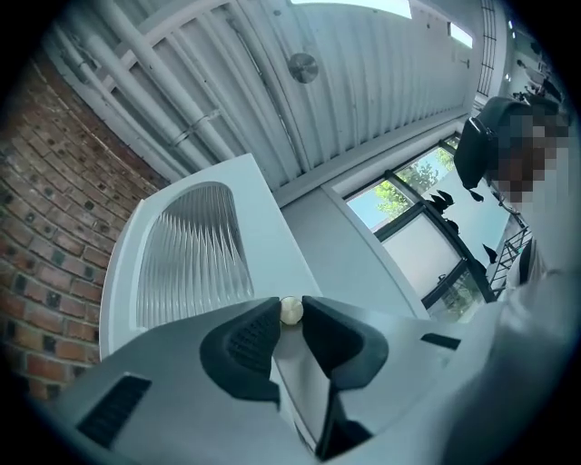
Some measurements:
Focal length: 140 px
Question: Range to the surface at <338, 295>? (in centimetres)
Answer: 104.9

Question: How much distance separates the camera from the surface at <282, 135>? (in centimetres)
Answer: 125.6

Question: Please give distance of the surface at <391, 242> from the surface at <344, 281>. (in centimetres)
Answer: 82.8

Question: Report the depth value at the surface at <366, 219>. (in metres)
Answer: 1.586

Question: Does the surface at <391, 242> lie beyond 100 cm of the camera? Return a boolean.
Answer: true

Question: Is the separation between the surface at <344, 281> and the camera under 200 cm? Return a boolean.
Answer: true

